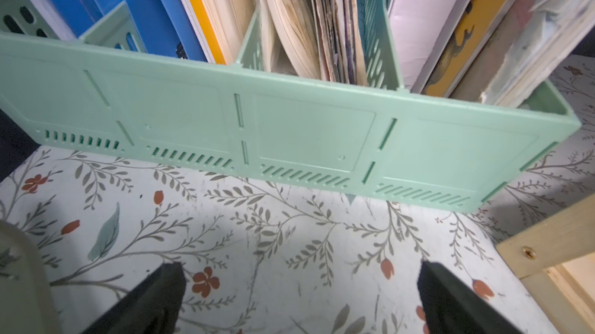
In the left-right direction, how far is the shelf post at (578, 230) from the fingers? Give it in meters. Roughly is fine. 0.14 m right.
Looking at the wrist camera feed, what's the up/down separation between the mint-green file organizer at (290, 135) and the gripper's pointing line? Give it in meters. Roughly is fine. 0.02 m up.
Would the mint-green file organizer at (290, 135) remain out ahead of the end effector after it moves 0.09 m forward? Write 1 for yes and 0 for no. 0
How far must you still advance to be level with the shelf post at (578, 230)? Give it in meters. Roughly is fine. Roughly 0.03 m.
